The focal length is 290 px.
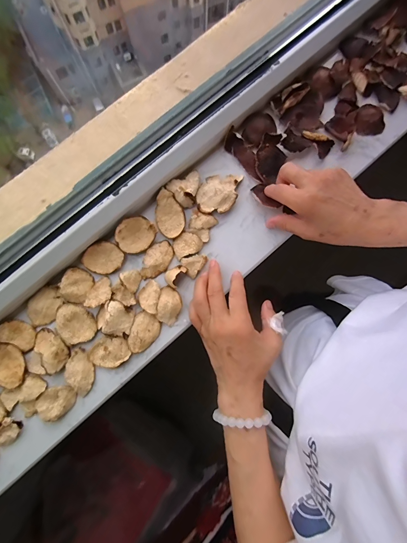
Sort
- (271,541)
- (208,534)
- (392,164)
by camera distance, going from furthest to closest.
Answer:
(392,164) → (208,534) → (271,541)

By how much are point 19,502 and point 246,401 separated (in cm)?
75.3

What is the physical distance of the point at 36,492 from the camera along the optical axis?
737mm

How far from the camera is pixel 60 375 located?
0.346 meters

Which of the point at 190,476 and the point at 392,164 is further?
the point at 392,164

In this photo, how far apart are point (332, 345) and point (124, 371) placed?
0.803 feet

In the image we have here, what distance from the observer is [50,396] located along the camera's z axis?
0.340 meters

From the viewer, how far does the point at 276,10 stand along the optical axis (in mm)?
441

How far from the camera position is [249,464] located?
12.17 inches

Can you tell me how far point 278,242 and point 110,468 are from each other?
742 millimetres

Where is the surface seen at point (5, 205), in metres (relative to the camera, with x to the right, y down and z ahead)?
(-0.282, -0.094, 0.410)

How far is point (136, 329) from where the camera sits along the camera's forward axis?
1.162 ft

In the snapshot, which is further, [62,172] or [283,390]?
[62,172]

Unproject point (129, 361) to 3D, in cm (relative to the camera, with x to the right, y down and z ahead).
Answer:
(-9.3, 11.1, 36.0)

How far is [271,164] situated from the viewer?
38.2 centimetres

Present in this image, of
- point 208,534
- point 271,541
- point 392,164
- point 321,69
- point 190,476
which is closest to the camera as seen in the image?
point 271,541

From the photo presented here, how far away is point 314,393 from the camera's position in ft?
0.931

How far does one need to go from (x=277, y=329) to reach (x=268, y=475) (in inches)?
6.03

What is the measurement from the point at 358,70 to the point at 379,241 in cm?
24.6

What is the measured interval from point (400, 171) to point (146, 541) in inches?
79.91

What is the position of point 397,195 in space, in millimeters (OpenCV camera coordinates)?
(1184, -465, 1763)

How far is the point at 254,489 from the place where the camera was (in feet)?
0.992
